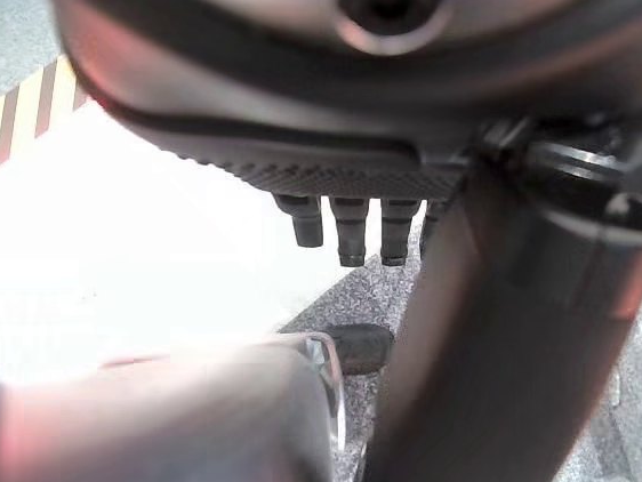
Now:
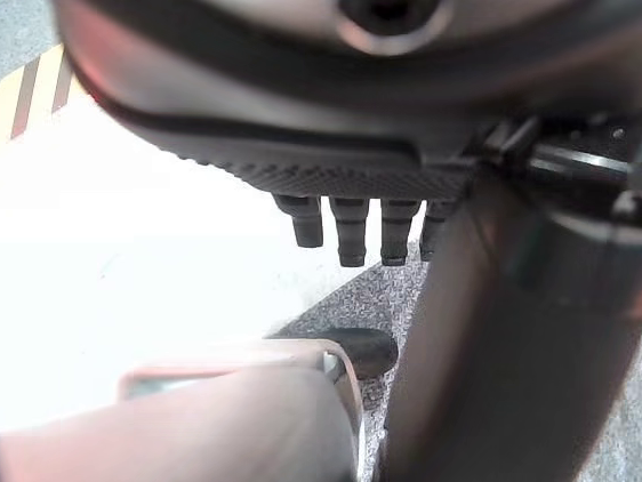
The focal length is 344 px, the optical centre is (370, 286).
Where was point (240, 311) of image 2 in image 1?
[237, 317]
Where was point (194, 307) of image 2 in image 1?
[191, 317]
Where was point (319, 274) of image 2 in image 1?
[312, 274]
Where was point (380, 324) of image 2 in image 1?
[377, 319]
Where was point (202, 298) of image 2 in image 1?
[198, 308]
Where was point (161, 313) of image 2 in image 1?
[158, 326]
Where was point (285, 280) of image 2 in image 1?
[278, 283]
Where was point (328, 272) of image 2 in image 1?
[321, 271]
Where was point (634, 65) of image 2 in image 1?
on the gripper
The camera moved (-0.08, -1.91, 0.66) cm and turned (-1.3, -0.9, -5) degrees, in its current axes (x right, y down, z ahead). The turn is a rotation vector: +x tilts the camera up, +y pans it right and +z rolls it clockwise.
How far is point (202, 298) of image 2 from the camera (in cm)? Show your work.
Match in image 1: (198, 308)
Lens distortion: small
Corrected for the turn = (198, 308) rotated by (1.3, 0.9, 5) degrees = (204, 285)
Disparity in y = 285 - 298 = -13 px
Pixels from centre = 285 - 286 = -1 px
Depth = (focal length * move down - pixels from centre * move ahead) / disparity = (344 * (-1.91) - (-1) * 0.66) / (-13) = (-657.04 - (-0.66)) / (-13) = -656.38 / (-13) = 50.5 cm
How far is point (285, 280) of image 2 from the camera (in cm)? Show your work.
Match in image 1: (278, 283)
Lens distortion: small
Corrected for the turn = (278, 283) rotated by (1.3, 0.9, 5) degrees = (285, 267)
Disparity in y = 267 - 280 = -13 px
Pixels from centre = 267 - 286 = -19 px
Depth = (focal length * move down - pixels from centre * move ahead) / disparity = (344 * (-1.91) - (-19) * 0.66) / (-13) = (-657.04 - (-12.54)) / (-13) = -644.5 / (-13) = 49.6 cm
